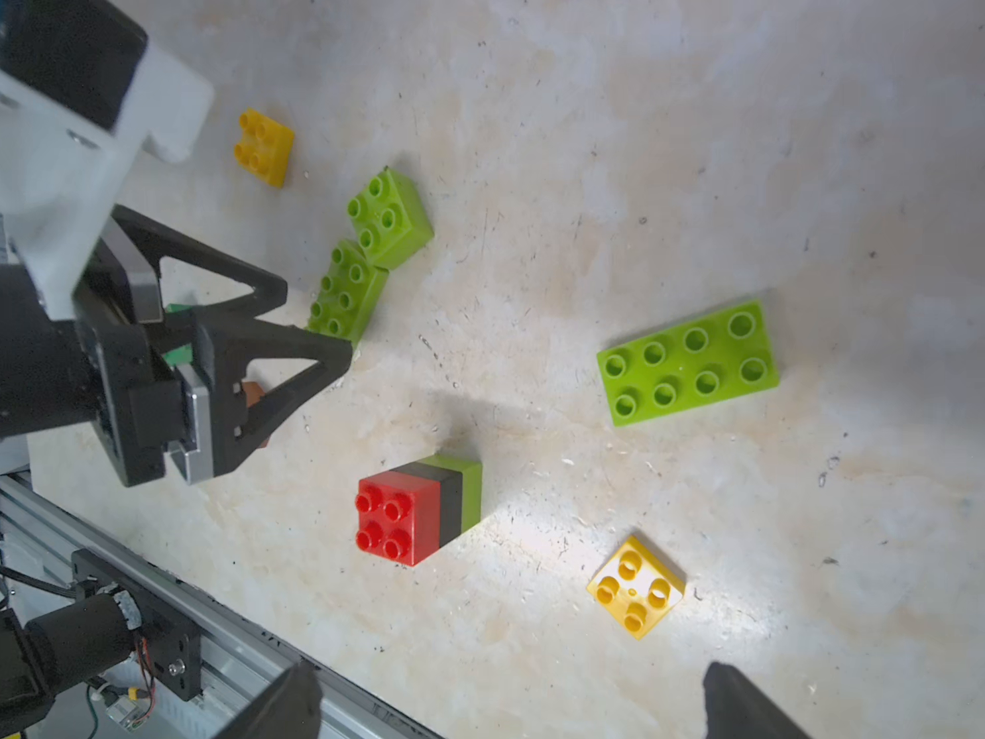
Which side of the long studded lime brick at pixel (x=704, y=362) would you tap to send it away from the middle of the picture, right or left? Left
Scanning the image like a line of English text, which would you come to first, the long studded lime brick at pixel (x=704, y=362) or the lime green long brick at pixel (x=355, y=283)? The lime green long brick
